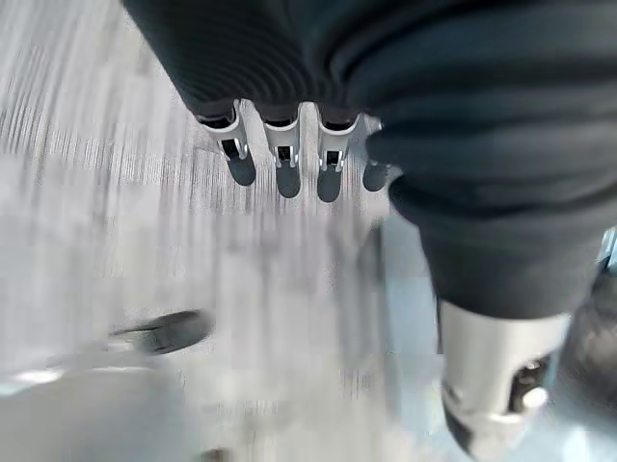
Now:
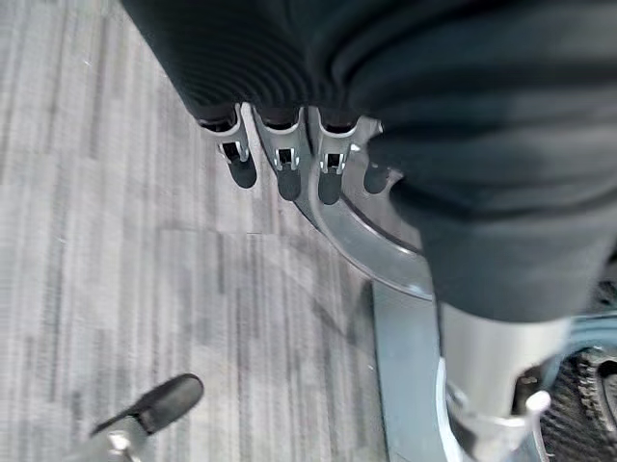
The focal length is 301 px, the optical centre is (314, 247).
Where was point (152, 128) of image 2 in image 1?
hidden
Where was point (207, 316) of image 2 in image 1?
[237, 233]
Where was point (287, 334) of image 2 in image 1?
[304, 257]
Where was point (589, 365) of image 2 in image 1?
hidden
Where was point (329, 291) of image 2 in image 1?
[340, 226]
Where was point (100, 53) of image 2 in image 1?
out of view
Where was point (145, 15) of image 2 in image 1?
on the gripper
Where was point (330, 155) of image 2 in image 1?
on the gripper
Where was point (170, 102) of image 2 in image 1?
hidden
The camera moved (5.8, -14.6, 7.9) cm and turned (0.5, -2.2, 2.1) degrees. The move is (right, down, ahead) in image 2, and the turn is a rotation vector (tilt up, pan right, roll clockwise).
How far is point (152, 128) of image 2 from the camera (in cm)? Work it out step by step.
Same point in image 1: hidden, so can't triangulate
Estimated depth ≈ 59.0 cm
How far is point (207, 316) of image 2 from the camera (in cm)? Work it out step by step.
Same point in image 1: (237, 233)
Lens distortion: small
With the camera's turn undone = (237, 233) rotated by (-0.5, 2.2, -2.1) degrees = (249, 238)
Disparity in y = 238 - 316 = -78 px
Pixels from centre = 238 - 247 = -9 px
Depth = (focal length × move down - pixels from centre × move ahead) / disparity = (301 × (-14.6) - (-9) × 7.9) / (-78) = (-4394.6 - (-71.1)) / (-78) = -4323.5 / (-78) = 55.4 cm
